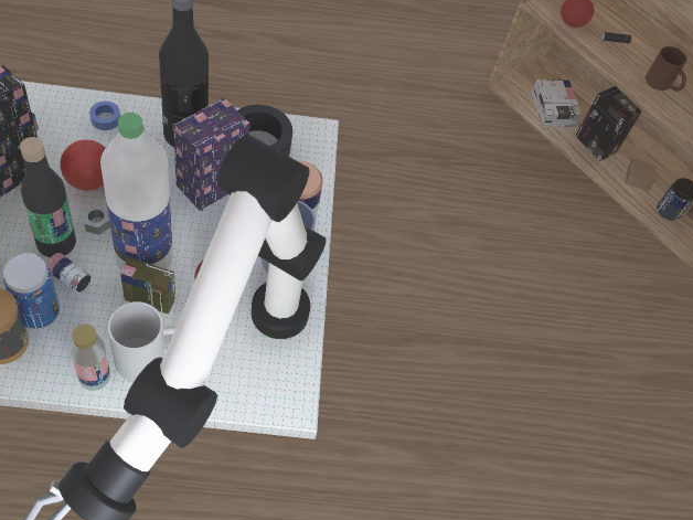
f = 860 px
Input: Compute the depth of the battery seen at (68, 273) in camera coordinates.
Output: approximately 1.25 meters
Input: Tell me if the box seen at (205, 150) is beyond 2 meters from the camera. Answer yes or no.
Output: no
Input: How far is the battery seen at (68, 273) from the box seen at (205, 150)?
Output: approximately 0.27 meters
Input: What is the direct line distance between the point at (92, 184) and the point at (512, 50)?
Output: approximately 1.45 meters
